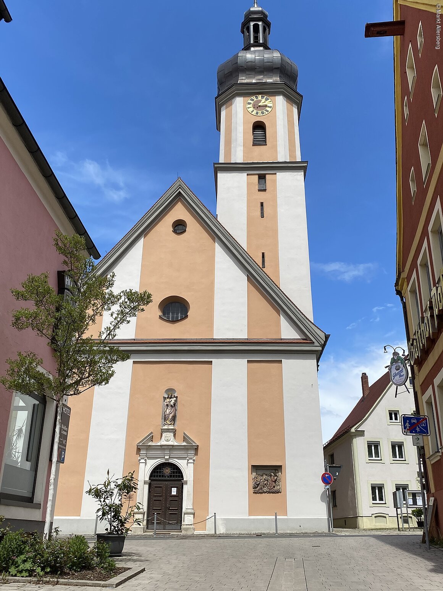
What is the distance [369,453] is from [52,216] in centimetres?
2969

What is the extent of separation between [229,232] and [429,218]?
15.9 metres

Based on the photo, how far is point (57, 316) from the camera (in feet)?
33.8

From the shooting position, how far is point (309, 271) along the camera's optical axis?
92.7 feet

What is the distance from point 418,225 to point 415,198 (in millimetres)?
915

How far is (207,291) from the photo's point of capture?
24203mm

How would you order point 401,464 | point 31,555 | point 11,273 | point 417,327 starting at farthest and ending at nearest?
point 401,464, point 417,327, point 11,273, point 31,555

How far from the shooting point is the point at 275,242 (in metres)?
29.2

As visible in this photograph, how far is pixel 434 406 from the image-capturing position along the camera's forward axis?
13617 mm

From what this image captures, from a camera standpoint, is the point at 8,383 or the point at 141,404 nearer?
the point at 8,383

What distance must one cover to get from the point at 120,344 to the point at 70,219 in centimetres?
1092

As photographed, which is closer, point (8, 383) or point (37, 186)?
point (8, 383)

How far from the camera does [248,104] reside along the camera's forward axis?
33938 mm

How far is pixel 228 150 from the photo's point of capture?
3284 centimetres

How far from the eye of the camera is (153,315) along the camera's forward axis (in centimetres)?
2384

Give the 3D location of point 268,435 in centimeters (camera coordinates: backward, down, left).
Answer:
(-2141, 540, -182)

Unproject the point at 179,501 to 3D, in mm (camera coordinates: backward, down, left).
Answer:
(-21156, 7856, 1608)

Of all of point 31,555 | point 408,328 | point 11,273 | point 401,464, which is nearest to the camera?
point 31,555

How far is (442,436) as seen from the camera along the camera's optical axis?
12.9 meters

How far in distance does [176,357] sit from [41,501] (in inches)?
481

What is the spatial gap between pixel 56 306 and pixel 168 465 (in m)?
12.6

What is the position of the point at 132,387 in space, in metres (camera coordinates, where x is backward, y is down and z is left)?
(-22.64, 3.77, 3.64)

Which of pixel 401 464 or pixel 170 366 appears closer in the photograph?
pixel 170 366
